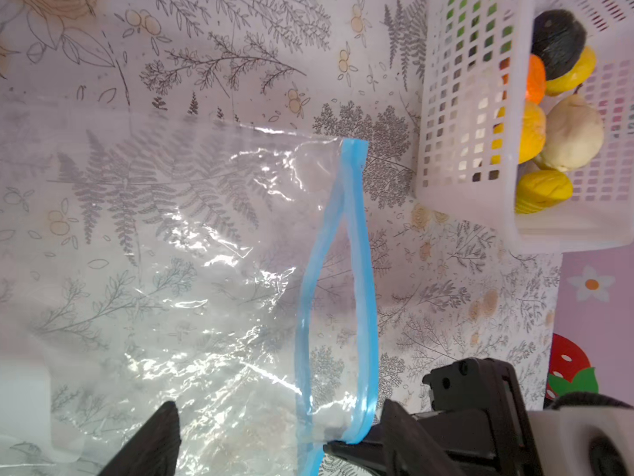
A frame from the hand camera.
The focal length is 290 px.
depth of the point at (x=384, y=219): 30.6 centimetres
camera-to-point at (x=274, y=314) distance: 23.9 centimetres
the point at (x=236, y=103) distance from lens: 20.7 centimetres
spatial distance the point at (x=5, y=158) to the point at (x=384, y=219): 28.6 centimetres
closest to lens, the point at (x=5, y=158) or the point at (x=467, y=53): the point at (x=5, y=158)
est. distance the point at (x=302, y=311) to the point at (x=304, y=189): 9.9 centimetres
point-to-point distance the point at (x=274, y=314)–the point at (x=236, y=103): 15.4 centimetres
